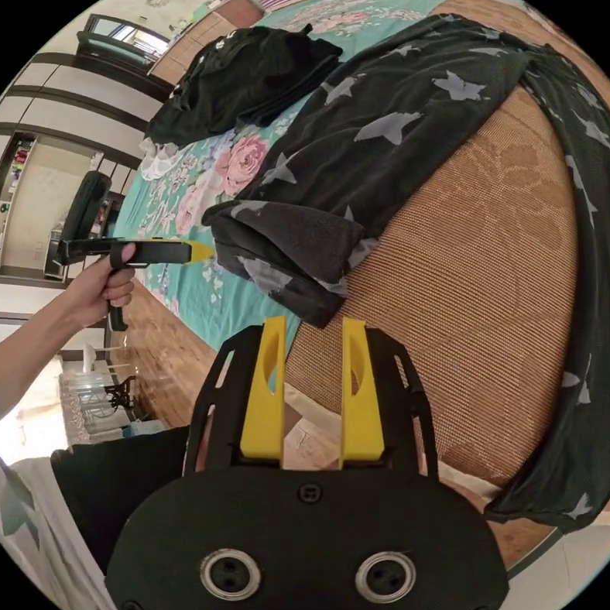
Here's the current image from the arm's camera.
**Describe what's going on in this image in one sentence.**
A person holds a black hand-held gripper with a yellow tip against dark star-patterned fabric on a bed with a woven mat and a floral sheet, while a second gripper with yellow jaws is in the foreground.

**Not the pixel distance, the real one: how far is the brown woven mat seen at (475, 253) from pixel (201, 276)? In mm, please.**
338 mm

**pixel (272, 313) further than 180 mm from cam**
Yes

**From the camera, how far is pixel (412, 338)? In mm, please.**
161 mm

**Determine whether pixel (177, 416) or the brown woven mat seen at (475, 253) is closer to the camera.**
The brown woven mat seen at (475, 253)

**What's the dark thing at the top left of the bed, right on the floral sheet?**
It's a crumpled piece of black fabric, probably clothing.

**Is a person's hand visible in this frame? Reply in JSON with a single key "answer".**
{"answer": "yes"}

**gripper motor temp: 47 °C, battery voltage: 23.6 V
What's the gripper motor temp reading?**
The gripper motor temp is 47 °C.

